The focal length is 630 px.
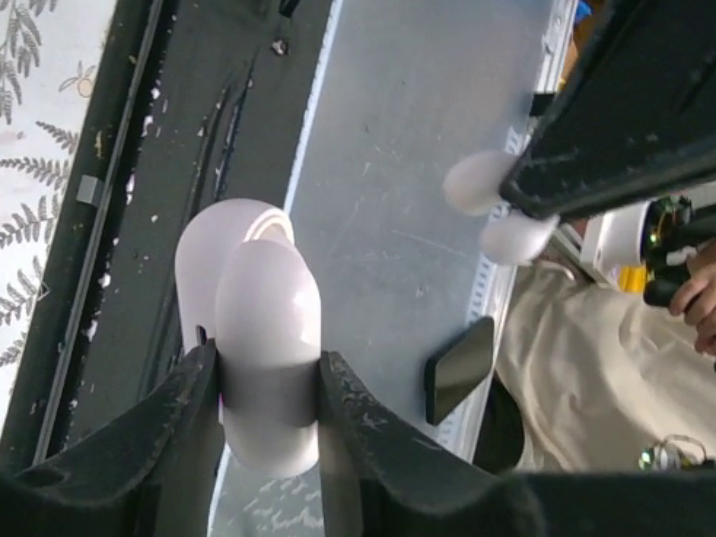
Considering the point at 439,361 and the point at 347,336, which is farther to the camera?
the point at 439,361

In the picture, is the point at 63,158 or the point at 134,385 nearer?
the point at 63,158

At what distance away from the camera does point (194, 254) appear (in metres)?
0.141

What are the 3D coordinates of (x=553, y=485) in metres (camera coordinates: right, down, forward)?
(0.010, 0.012, 0.035)

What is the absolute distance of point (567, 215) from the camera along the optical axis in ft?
0.511

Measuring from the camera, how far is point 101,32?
0.935 feet

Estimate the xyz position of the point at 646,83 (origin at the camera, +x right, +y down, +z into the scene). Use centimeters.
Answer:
(6.1, -4.0, 14.4)

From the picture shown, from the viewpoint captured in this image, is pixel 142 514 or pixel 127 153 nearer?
pixel 142 514

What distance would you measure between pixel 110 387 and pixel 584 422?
0.783 metres

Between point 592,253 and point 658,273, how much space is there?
3.46 inches

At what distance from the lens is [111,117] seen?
0.300 m

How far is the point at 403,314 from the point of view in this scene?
57.4 centimetres

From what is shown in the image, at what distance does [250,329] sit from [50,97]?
205 mm

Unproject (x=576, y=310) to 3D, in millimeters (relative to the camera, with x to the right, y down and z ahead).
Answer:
(326, 64, 998)

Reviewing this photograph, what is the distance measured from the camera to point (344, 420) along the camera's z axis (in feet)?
0.321

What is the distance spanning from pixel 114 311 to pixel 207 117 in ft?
0.393

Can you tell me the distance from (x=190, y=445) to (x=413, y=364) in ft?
1.727

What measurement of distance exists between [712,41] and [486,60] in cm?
53.0

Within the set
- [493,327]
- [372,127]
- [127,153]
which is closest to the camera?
[127,153]

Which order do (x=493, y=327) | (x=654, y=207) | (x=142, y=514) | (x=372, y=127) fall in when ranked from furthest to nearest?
(x=654, y=207) → (x=493, y=327) → (x=372, y=127) → (x=142, y=514)

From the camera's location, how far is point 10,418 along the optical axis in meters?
0.274

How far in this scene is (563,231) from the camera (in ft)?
2.905

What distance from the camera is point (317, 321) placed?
0.431 ft
